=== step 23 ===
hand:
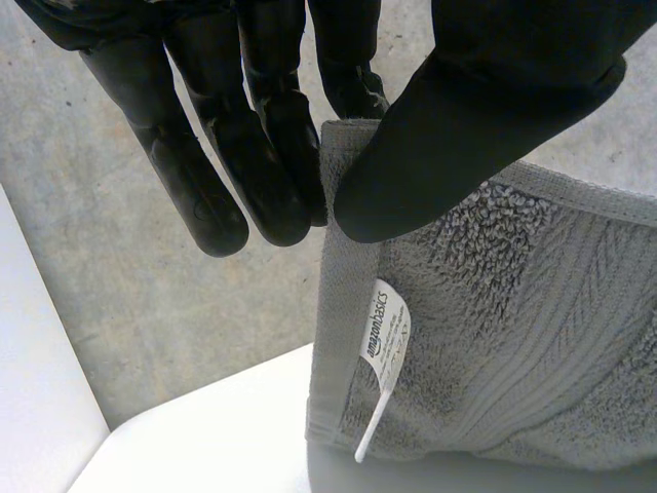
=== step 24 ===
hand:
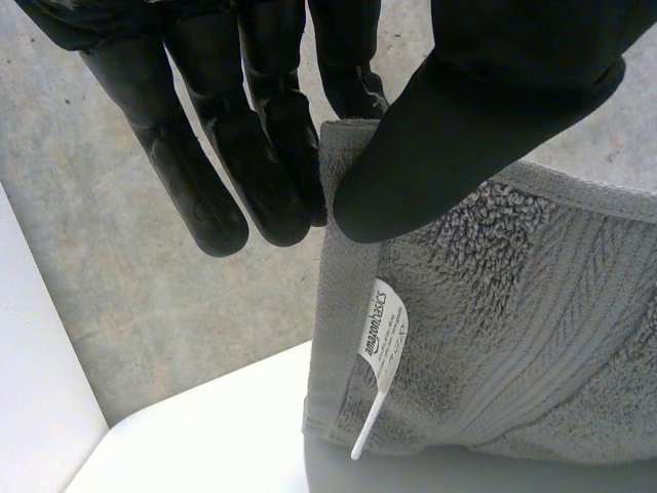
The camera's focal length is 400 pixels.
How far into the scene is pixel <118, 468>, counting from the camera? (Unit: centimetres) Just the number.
47.7
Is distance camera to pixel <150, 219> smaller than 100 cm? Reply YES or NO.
YES
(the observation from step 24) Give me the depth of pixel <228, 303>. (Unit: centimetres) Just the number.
63.8
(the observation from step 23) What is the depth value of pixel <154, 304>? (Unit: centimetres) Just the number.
61.5
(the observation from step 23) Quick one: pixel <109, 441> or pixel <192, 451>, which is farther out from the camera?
pixel <109, 441>
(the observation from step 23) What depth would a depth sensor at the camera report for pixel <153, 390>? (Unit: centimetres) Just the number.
62.2
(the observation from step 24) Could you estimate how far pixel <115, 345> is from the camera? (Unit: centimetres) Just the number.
61.1
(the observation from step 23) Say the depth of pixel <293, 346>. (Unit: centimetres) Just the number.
65.6
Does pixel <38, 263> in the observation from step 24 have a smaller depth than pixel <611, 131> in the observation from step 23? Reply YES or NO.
YES
